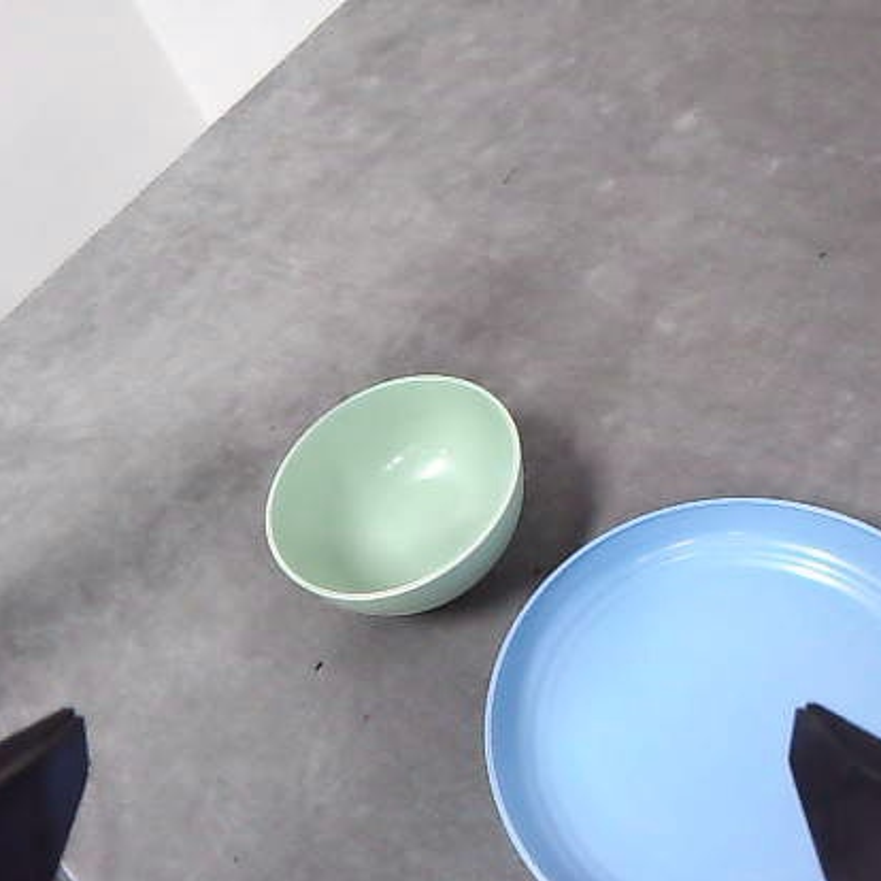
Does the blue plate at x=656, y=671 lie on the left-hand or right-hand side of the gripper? right
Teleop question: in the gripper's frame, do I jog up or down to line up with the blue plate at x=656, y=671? down
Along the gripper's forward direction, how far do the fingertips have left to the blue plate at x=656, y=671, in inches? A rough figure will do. 10 inches
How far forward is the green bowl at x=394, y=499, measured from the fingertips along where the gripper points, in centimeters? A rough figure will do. 39 centimeters
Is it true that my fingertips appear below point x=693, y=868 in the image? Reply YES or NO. NO
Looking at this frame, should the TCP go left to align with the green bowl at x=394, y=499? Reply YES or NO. YES
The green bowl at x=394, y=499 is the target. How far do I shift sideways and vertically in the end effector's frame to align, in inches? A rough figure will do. 1 inch left, then 5 inches down
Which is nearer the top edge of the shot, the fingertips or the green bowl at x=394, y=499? the green bowl at x=394, y=499
